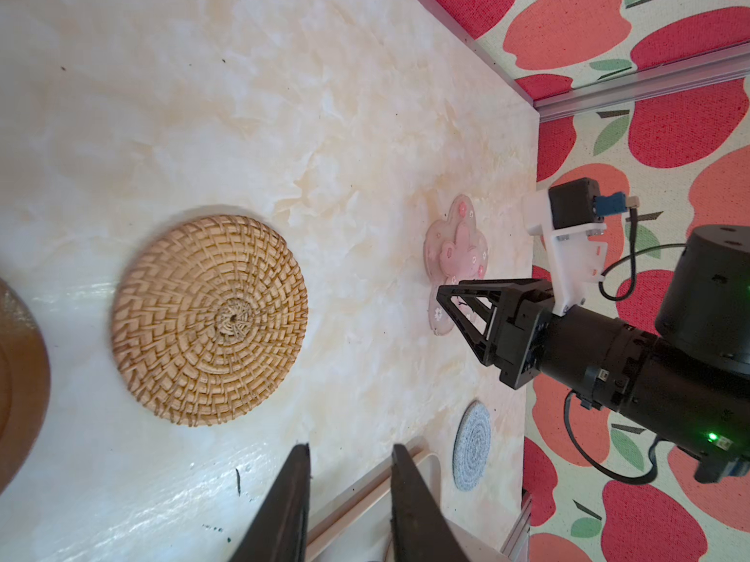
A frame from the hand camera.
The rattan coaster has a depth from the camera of 0.175 meters.
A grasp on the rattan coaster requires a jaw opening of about 0.106 meters.
